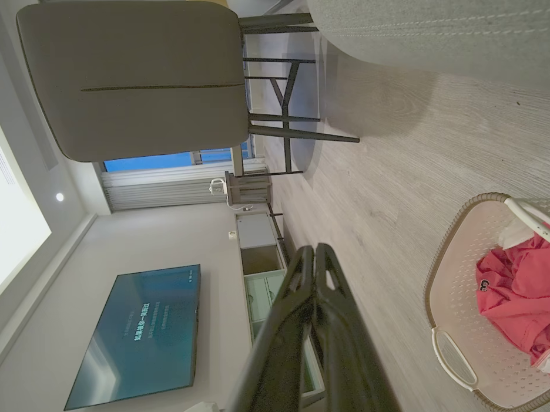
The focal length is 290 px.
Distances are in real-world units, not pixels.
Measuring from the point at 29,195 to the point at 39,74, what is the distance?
2.770 m

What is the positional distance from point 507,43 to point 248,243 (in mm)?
2465

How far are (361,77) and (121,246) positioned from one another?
311.9 cm

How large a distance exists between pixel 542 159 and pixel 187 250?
3022mm

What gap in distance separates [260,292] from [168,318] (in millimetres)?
718

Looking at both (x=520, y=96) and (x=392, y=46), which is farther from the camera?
(x=520, y=96)

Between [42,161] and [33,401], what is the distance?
7.460 feet

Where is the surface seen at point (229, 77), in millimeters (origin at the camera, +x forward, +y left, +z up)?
(903, 137, 394)

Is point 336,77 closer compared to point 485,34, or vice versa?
point 485,34

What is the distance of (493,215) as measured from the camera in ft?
1.229

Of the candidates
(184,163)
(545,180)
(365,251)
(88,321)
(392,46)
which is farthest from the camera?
(184,163)

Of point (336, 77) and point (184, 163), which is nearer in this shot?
point (336, 77)

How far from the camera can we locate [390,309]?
3.110 feet

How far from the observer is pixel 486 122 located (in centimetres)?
48.8

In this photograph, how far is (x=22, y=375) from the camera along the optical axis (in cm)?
204.4

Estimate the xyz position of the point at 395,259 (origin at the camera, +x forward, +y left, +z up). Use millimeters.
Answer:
(876, -382, -171)

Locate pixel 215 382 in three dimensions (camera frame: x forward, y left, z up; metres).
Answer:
(1.854, 0.369, -1.104)

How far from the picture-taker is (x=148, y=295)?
246.2 centimetres

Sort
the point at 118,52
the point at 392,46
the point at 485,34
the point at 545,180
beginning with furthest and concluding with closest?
the point at 118,52
the point at 545,180
the point at 392,46
the point at 485,34

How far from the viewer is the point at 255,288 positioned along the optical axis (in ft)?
7.022

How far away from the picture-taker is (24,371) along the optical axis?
81.85 inches

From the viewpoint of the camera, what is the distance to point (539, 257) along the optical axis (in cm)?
35.2

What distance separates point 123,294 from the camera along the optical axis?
2502mm
